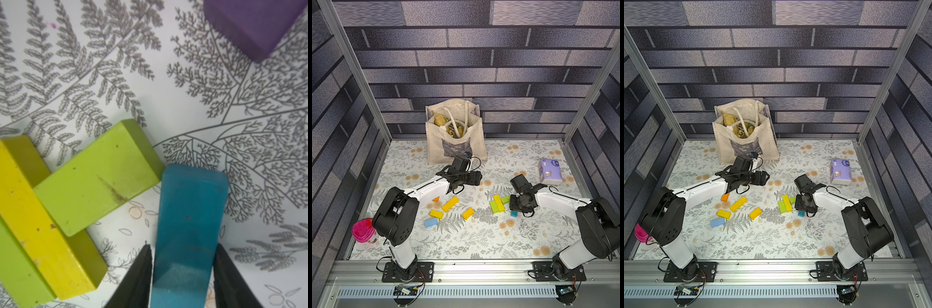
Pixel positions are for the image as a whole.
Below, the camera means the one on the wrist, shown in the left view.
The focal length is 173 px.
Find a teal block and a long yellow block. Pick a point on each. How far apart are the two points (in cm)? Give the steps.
Teal block: pixel (190, 213), depth ≈ 7.7 cm
Long yellow block: pixel (30, 213), depth ≈ 9.2 cm
Offset in the image plane ≈ 8.5 cm
Depth offset = 9.2 - 7.7 = 1.5 cm
Straight-line distance = sqrt(offset in the image plane^2 + depth offset^2) = sqrt(8.5^2 + 1.5^2) = 8.6 cm
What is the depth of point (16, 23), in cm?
8.1
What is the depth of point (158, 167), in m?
0.082
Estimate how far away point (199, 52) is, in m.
0.075
